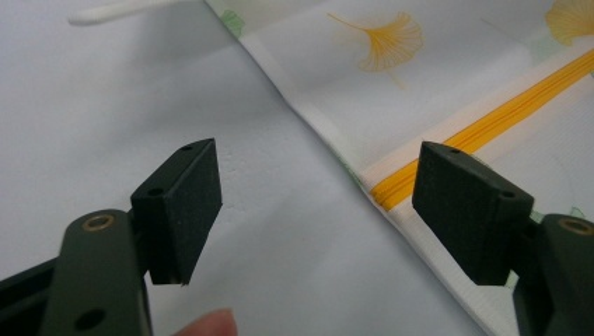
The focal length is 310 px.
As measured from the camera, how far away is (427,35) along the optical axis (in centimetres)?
18.6

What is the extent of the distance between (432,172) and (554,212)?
0.313ft

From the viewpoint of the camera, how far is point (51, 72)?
174 millimetres

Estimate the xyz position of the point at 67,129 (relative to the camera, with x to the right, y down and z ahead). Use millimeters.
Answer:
(-118, -20, 156)

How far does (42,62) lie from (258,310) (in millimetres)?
188

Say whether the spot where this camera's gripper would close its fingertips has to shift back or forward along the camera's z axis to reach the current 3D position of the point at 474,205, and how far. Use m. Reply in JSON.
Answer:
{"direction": "back", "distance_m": 0.040}

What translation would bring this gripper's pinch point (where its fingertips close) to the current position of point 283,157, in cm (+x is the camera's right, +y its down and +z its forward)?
(-1.6, -0.7, 3.8)

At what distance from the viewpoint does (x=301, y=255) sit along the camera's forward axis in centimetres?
12.9

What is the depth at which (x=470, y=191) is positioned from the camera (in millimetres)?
74

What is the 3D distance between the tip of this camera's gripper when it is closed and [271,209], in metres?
0.04

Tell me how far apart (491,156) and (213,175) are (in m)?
0.13

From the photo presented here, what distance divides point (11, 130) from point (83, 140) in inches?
1.50

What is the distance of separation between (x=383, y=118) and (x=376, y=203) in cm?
4.8

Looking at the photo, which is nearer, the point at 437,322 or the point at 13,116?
the point at 437,322

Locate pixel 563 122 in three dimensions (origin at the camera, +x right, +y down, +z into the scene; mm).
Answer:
(141, -24, 160)

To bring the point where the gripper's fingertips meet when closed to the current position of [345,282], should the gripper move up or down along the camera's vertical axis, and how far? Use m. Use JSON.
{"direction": "down", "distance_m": 0.045}

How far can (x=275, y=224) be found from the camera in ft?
0.44

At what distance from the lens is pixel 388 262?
0.13 m

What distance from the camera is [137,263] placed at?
0.06m

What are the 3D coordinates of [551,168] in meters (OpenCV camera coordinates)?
(0.124, 0.000, 0.147)

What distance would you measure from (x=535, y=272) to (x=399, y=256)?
0.07m

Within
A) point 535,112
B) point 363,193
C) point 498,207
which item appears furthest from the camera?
point 535,112

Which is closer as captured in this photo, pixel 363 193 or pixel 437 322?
pixel 437 322

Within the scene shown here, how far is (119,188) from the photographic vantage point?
0.465 ft

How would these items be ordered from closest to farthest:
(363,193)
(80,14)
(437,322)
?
1. (437,322)
2. (363,193)
3. (80,14)

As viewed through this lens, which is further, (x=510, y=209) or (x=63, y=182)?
(x=63, y=182)

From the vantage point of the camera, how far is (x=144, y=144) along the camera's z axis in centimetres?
15.2
